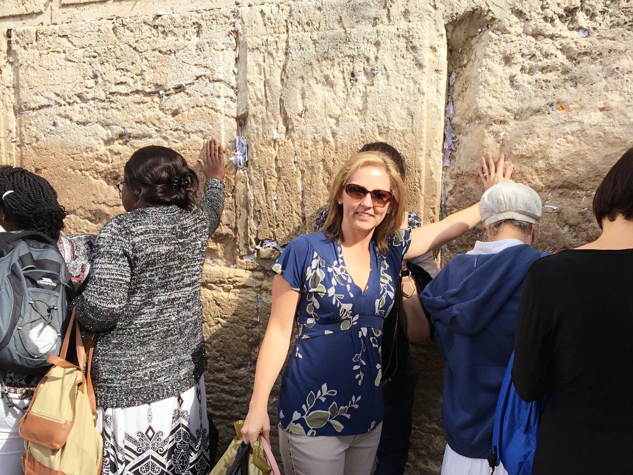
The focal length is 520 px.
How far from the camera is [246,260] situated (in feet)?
9.98

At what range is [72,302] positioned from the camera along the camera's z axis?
2100mm

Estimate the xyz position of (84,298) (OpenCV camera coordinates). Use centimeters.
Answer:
(-87, 23, 196)

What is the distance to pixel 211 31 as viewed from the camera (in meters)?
2.95

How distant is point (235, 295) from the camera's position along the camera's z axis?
3.04 m

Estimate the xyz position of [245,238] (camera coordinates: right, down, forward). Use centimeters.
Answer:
(-41, 0, 302)

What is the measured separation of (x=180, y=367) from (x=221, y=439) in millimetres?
1214

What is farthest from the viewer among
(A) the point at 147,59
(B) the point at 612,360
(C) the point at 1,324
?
(A) the point at 147,59

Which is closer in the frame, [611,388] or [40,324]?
[611,388]

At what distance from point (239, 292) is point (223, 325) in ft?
0.74

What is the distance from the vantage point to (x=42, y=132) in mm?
3276

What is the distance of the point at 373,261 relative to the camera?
6.81 ft

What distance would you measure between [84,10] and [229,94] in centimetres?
110

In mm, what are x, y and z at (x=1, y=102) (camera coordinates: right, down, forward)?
(-2014, -858, 3323)

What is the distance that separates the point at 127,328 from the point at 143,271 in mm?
238

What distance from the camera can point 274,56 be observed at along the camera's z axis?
2.87 m

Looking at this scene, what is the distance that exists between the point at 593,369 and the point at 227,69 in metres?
2.39

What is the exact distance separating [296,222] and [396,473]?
1.36 metres

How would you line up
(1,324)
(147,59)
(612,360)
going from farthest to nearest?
(147,59), (1,324), (612,360)

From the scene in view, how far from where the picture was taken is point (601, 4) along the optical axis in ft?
7.96

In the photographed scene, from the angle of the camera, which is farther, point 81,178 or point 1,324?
point 81,178

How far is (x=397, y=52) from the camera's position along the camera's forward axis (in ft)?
8.75

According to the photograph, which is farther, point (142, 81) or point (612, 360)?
point (142, 81)
